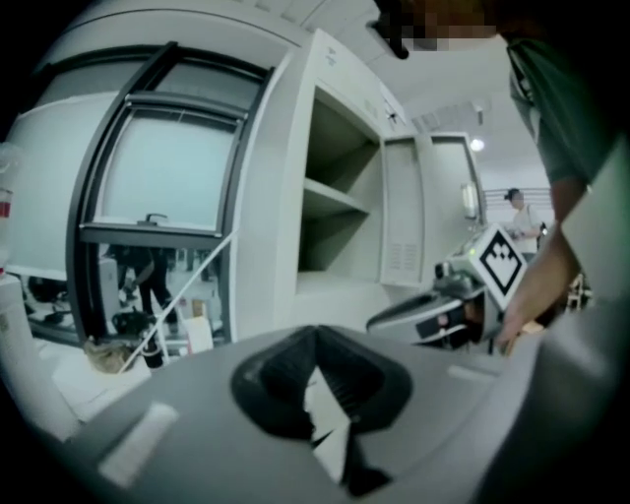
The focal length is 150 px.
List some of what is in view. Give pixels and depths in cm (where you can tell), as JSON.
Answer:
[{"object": "large window", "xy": [158, 178]}, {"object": "door", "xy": [404, 212], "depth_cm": 33.6}]

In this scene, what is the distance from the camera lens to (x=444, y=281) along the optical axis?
0.148m

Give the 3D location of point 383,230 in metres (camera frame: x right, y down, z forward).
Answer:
(0.167, -0.057, 0.349)

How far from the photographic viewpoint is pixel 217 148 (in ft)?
2.252

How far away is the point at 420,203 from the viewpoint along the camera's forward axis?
30.8 centimetres

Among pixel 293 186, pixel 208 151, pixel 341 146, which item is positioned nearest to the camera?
pixel 293 186

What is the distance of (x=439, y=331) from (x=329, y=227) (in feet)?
1.491

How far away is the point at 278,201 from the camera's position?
0.620 feet

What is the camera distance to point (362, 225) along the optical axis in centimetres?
41.5

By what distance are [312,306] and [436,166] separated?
17.05 inches

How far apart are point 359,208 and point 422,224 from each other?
6.34 inches

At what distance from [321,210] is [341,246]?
13.3cm

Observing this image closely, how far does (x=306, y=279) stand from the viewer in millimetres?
332

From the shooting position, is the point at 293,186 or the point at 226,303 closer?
the point at 293,186

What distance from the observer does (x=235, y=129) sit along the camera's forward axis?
71.0 cm

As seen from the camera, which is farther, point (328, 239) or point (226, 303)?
point (226, 303)

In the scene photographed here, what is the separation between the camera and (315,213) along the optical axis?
18.98 inches

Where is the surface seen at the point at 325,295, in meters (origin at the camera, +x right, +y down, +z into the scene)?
(0.013, 0.067, 0.228)
